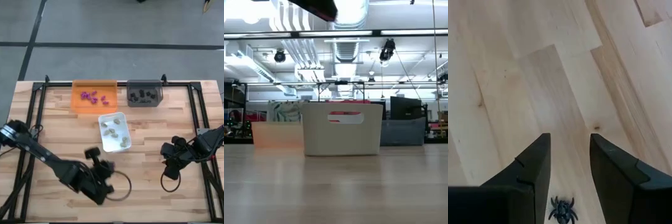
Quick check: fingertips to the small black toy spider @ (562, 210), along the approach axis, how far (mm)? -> 51
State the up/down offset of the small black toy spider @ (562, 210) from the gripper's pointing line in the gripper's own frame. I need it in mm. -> down by 100
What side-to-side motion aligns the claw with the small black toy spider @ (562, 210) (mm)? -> left by 4
